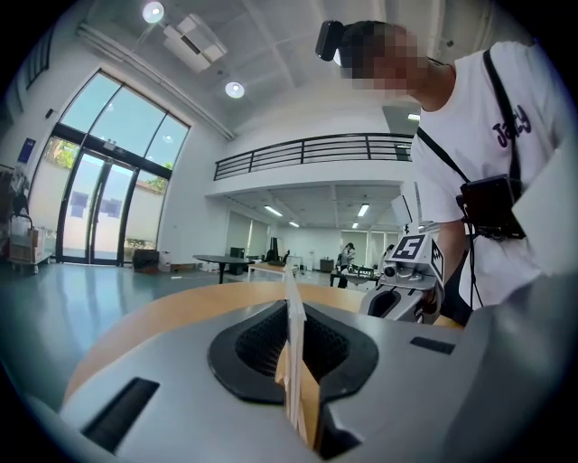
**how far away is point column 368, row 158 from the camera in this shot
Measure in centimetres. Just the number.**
212.0

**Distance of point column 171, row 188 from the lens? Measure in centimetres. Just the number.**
254.9

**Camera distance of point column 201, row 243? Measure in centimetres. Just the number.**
346.7

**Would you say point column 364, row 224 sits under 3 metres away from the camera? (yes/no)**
no

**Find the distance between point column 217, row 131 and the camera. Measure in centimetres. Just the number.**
332.4

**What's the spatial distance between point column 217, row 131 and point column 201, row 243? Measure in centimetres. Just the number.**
343.0

